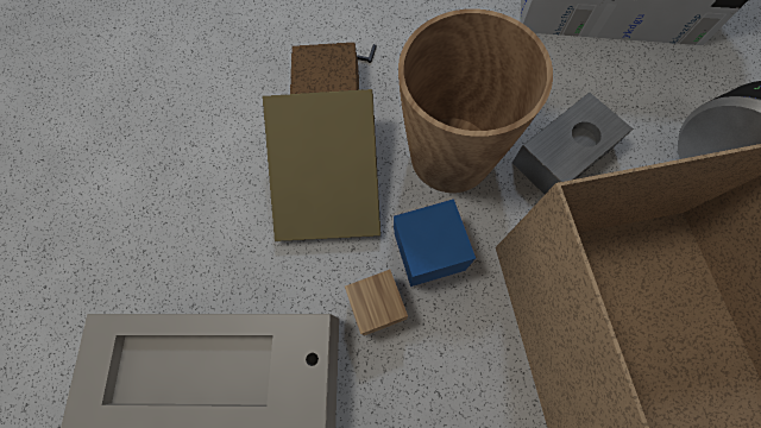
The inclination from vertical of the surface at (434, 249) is 90 deg.
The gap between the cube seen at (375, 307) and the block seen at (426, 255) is 1.1 centimeters.
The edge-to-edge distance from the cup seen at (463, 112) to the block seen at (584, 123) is 1.2 centimeters.
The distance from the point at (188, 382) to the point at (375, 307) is 12.2 centimeters.
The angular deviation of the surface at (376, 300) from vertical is 90 deg.
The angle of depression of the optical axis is 71 deg.
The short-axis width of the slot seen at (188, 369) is 3.9 centimeters.
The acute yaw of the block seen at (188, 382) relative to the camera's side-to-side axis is 0 deg.
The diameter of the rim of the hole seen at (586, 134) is 2.1 centimeters.
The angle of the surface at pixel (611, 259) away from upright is 90 deg.
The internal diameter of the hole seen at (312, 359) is 0.8 centimeters.
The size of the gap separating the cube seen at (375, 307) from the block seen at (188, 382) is 1.3 centimeters.
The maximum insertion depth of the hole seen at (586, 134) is 0.8 centimeters.
